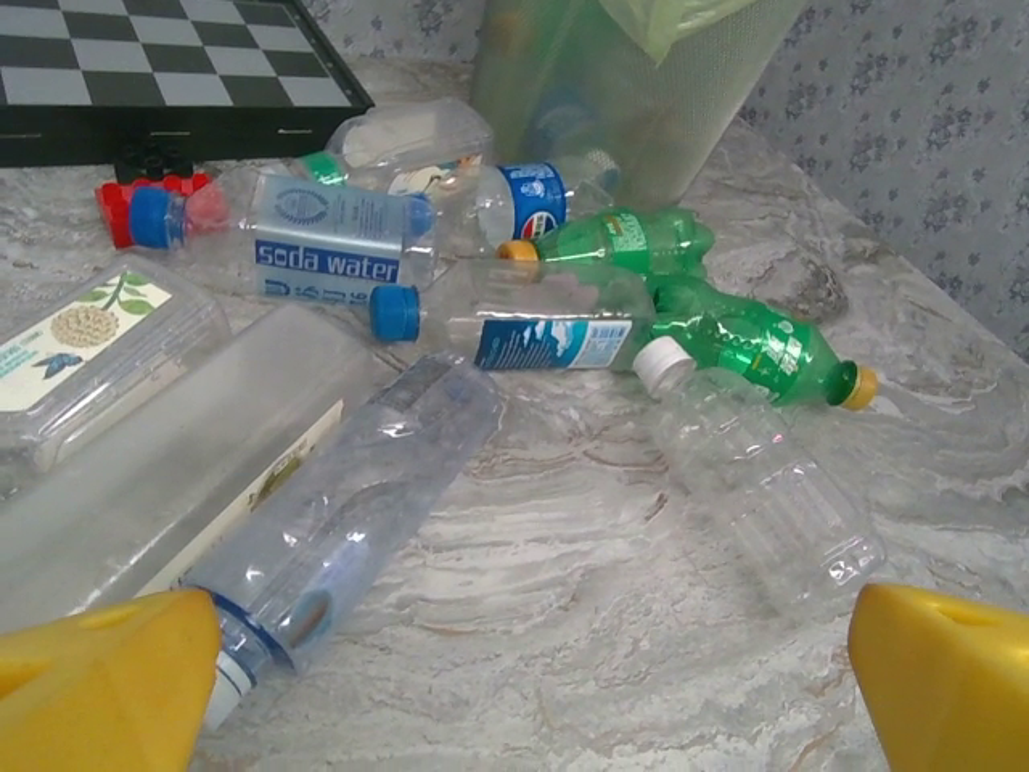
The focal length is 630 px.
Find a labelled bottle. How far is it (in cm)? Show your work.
Pixel: (505, 314)
Edges: (370, 314), (653, 314)
Apparent size = 653 - 370 = 283 px
True size ≈ 16.2 cm
Distance = focal length · true size / apparent size = 630 · 16.2 / 283 = 36.1 cm
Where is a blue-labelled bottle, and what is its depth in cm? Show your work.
Pixel: (254, 234)
Edges: (131, 219), (434, 252)
Apparent size = √((434 - 131)² + (252 - 219)²) = 305 px
True size ≈ 15.7 cm
Distance = focal length · true size / apparent size = 630 · 15.7 / 305 = 32.4 cm
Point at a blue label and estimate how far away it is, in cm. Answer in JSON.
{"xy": [526, 344], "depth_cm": 35.1}
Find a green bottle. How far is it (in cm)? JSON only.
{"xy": [666, 242], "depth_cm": 42.6}
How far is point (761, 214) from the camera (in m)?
0.62
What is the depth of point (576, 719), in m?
0.26
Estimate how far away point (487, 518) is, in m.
0.31
